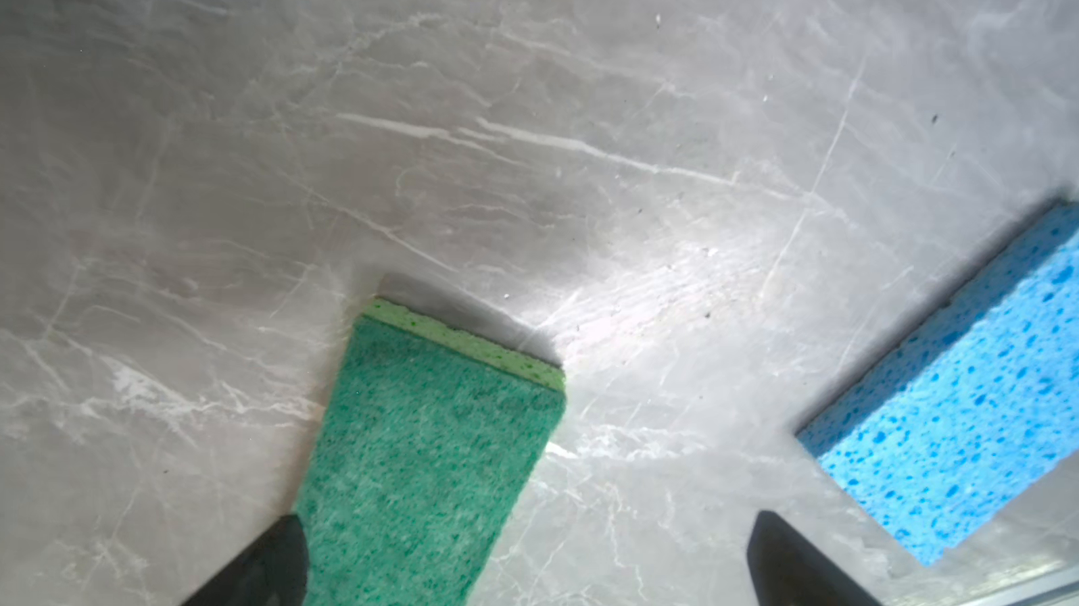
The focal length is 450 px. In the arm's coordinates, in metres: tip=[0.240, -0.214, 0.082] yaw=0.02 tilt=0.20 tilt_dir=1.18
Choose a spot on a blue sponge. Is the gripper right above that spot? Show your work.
Blue sponge: pixel (1061, 334)
Going straight down, the gripper lands at: (518, 404)
Gap right in the image ≈ 0.187 m
Gap up in the image ≈ 0.014 m
Image right, in the arm's axes = (cos(yaw), sin(yaw)) = (cos(0.02), sin(0.02)) = (1.000, 0.020)
Image up, in the arm's axes = (-sin(yaw), cos(yaw)) = (-0.020, 1.000)
Move = gap right · image right + gap up · image up = 0.187 · (1.000, 0.020) + 0.014 · (-0.020, 1.000) = (0.187, 0.018) m
Goal = tip + move = (0.240, -0.214) + (0.187, 0.018) = (0.427, -0.196) m
Length of the move = √(0.187² + 0.018²) = 0.188 m
Lined up (within 0.02 m)? 0.188 ≥ 0.02, so no
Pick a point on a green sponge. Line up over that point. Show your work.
Green sponge: pixel (444, 413)
Going straight down, the gripper lands at: (518, 404)
Gap right in the image ≈ -0.024 m
Gap up in the image ≈ -0.004 m
Image right, in the arm's axes = (cos(yaw), sin(yaw)) = (cos(0.02), sin(0.02)) = (1.000, 0.020)
Image up, in the arm's axes = (-sin(yaw), cos(yaw)) = (-0.020, 1.000)
Move = gap right · image right + gap up · image up = -0.024 · (1.000, 0.020) + (-0.004) · (-0.020, 1.000) = (-0.024, -0.004) m
Goal = tip + move = (0.240, -0.214) + (-0.024, -0.004) = (0.216, -0.218) m
Length of the move = √((-0.024)² + (-0.004)²) = 0.024 m
Already lined up (within 0.02 m)? 0.024 ≥ 0.02, so no
